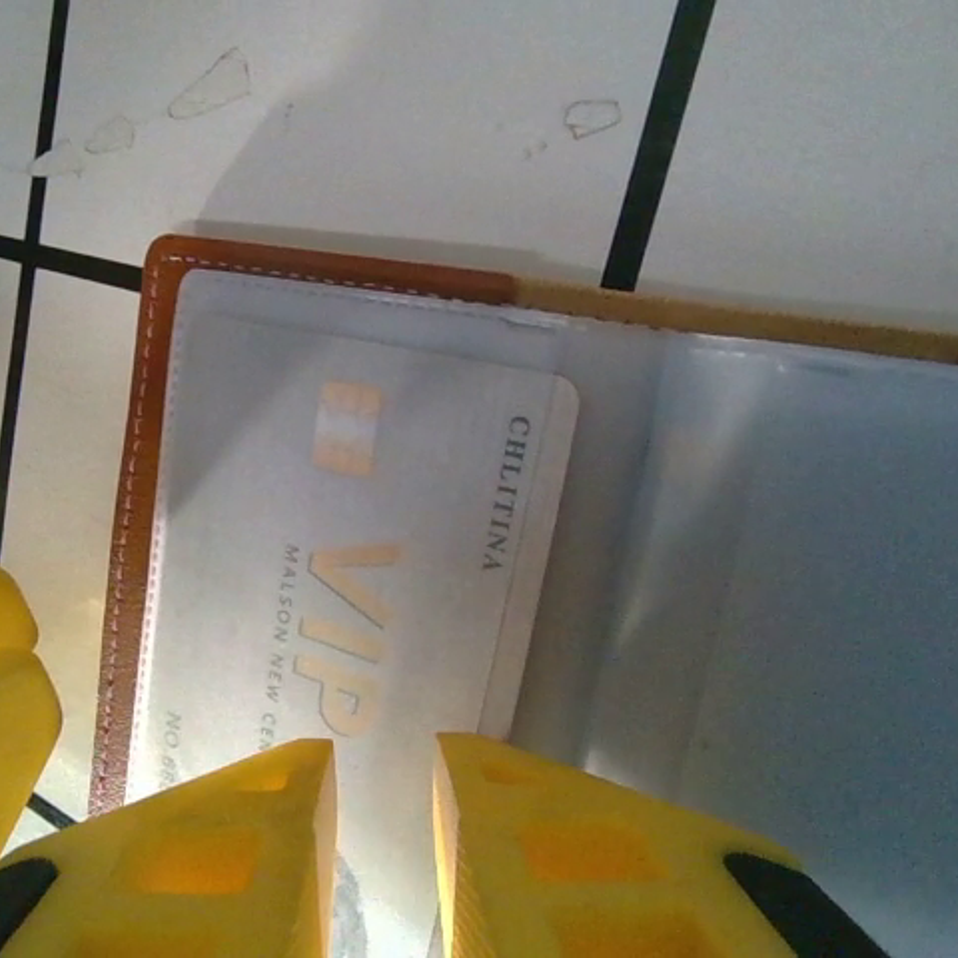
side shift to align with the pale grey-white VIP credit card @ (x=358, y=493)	0.3 cm left
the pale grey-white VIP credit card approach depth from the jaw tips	2.2 cm
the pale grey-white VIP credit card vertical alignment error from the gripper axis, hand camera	2.7 cm up
